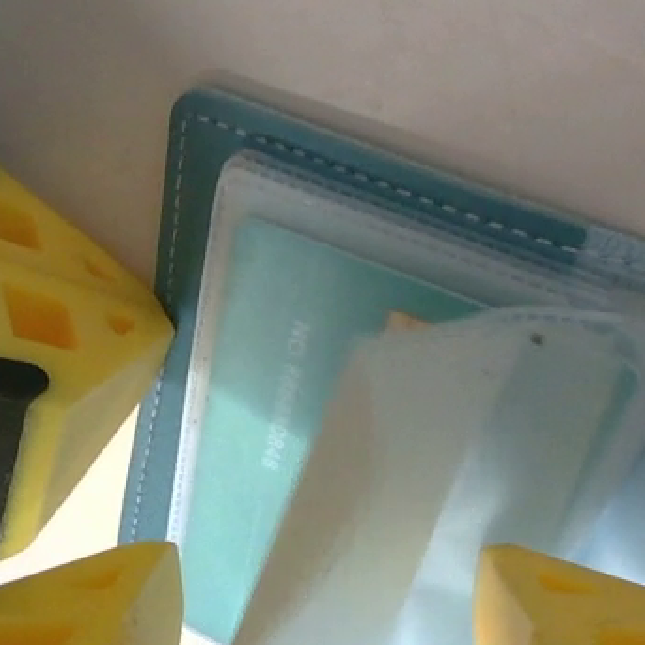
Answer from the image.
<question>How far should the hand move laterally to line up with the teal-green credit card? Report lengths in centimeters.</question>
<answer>Left 0.5 cm.</answer>
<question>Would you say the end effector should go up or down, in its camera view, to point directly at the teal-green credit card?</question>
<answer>Up.</answer>
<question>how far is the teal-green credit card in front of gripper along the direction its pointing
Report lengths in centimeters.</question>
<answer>2.8 cm.</answer>
